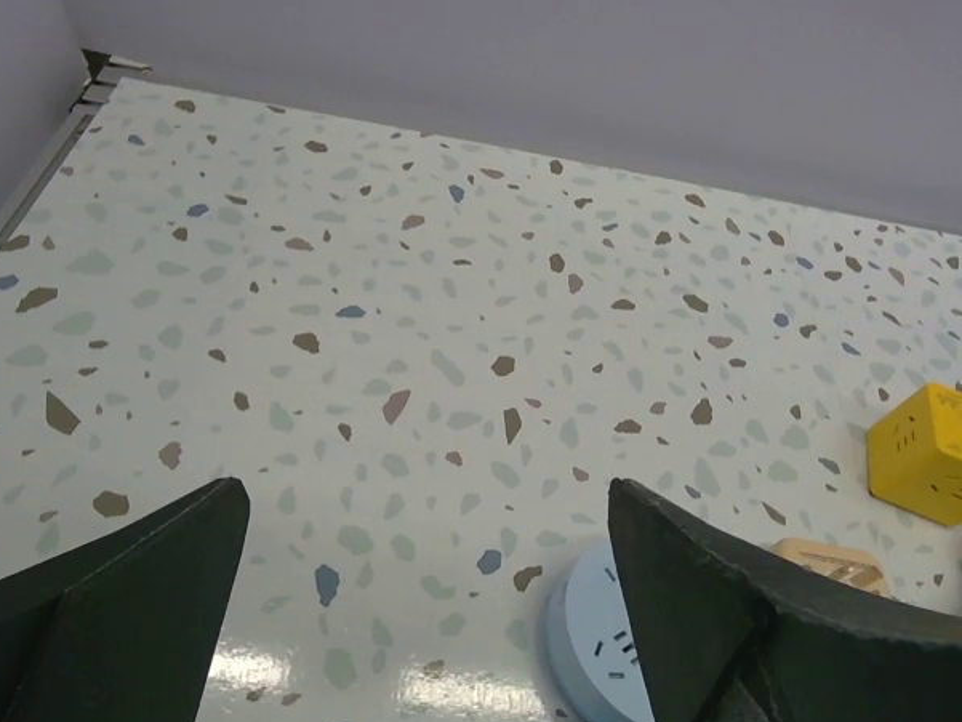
Prompt: does the gripper need to shift right to line up with the yellow cube seen at (914, 447)
Response: yes

Prompt: Along the approach direction, how far must the gripper still advance to reach the yellow cube seen at (914, 447)?
Response: Approx. 14.6 centimetres.

